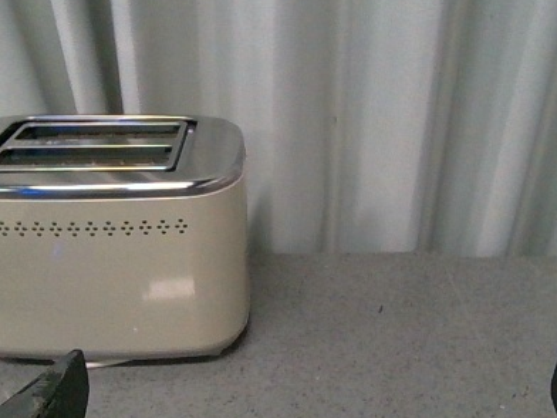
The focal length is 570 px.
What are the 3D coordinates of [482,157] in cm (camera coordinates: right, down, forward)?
(23.1, -5.8, 65.1)

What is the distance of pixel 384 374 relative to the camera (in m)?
0.487

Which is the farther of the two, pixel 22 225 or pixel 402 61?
pixel 402 61

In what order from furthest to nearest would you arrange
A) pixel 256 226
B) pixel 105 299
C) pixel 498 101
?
pixel 256 226 > pixel 498 101 > pixel 105 299

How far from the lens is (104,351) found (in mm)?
477

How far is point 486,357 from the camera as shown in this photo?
0.510 meters

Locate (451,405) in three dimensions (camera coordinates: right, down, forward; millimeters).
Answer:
(141, 161, 456)

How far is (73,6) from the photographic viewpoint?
546mm

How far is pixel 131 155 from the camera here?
0.456 metres

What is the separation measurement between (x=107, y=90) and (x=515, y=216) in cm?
48.3

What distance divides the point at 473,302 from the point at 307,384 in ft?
0.705

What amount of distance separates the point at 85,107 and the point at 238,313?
274mm

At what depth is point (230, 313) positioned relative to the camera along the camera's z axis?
0.486m

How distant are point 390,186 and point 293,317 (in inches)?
7.80

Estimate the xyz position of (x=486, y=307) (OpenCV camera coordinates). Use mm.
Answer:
(212, 101, 576)

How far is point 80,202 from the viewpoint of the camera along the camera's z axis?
1.336 ft

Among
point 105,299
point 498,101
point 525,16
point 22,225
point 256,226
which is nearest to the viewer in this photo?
point 22,225

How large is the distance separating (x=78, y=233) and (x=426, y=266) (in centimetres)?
39.3

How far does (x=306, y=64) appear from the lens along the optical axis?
599 millimetres

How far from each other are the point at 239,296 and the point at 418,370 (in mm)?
170

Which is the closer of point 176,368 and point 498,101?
point 176,368

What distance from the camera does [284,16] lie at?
556 millimetres

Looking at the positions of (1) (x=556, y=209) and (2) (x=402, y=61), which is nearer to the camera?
(2) (x=402, y=61)
